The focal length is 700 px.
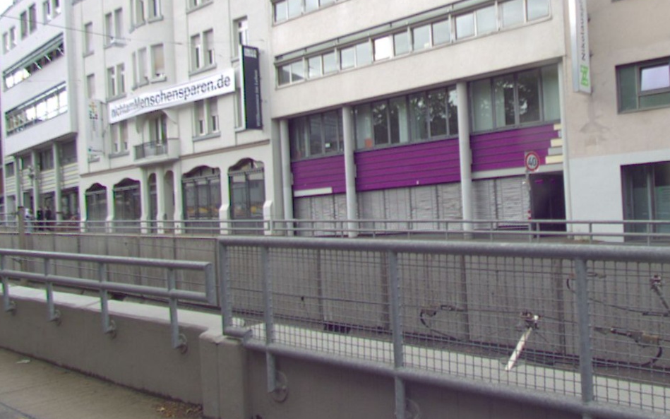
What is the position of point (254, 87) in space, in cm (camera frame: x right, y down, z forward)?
(-388, -584, 3528)

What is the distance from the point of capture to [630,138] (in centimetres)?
2212

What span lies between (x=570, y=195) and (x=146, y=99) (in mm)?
26720

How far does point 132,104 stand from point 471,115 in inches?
923

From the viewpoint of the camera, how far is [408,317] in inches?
548

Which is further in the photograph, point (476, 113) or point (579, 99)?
point (476, 113)

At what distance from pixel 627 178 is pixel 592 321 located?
43.8 ft

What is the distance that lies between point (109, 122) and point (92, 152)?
2.15 m

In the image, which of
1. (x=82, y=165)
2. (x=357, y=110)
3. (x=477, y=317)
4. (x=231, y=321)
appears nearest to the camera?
(x=477, y=317)

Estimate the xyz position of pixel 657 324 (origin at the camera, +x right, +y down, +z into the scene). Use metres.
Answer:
(4.89, 1.70, 10.29)

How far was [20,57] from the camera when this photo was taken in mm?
57469

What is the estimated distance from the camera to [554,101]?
83.1 feet

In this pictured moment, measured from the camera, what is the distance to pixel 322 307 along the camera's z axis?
15757 millimetres

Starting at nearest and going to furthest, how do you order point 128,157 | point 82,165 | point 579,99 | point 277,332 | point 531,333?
point 531,333, point 277,332, point 579,99, point 128,157, point 82,165

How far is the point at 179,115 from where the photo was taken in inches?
1607

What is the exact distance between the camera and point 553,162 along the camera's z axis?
24.9 meters

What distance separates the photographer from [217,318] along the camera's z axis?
61.6ft

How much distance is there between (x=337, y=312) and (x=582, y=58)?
42.2 feet

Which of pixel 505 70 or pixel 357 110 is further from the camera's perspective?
pixel 357 110

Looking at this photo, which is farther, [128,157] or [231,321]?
[128,157]

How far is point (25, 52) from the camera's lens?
56455mm

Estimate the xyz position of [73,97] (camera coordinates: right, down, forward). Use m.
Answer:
(-17.70, -7.45, 49.87)

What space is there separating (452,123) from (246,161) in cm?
1092
